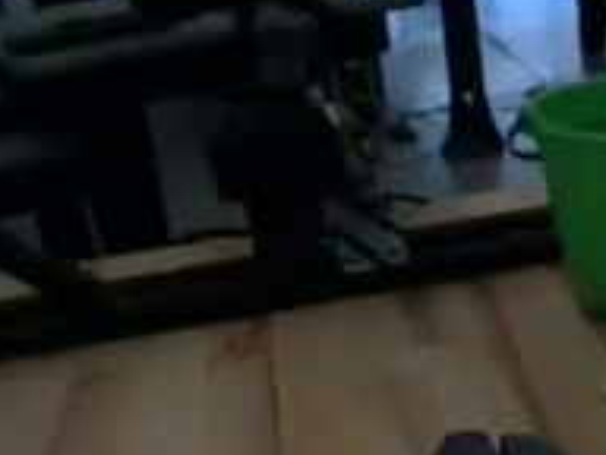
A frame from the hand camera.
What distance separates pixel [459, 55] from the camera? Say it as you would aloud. three thousand nine hundred two millimetres
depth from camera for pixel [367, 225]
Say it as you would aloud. seven hundred ninety-six millimetres
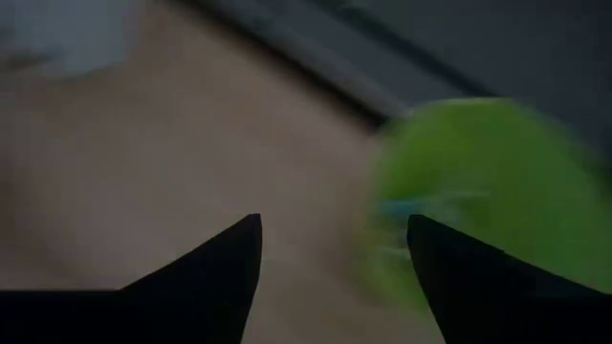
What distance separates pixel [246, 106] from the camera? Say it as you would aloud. three hundred seven millimetres
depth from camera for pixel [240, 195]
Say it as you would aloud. two hundred seventy-four millimetres
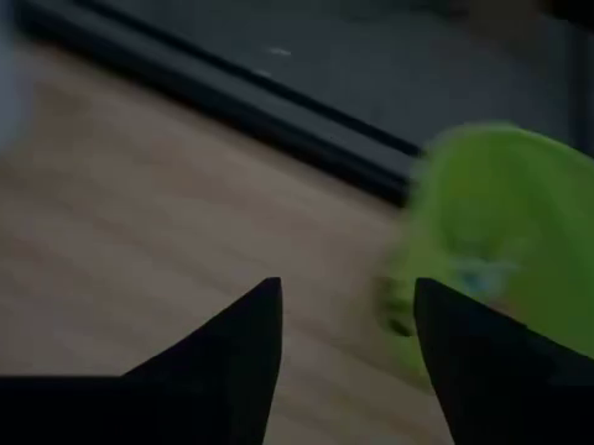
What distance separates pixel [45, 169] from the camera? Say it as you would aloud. two hundred ninety millimetres
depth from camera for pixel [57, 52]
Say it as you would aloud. three hundred fifty-one millimetres
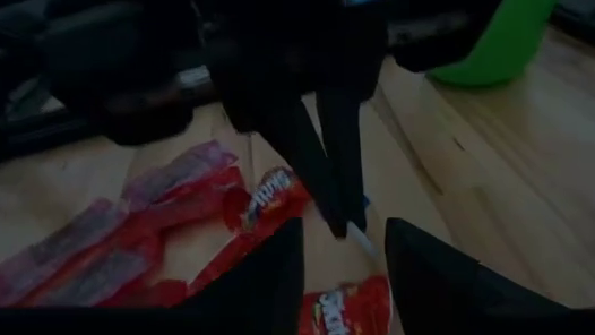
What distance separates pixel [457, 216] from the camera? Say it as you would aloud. two hundred fifty-nine millimetres
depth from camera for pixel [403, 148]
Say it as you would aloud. three hundred twenty-seven millimetres
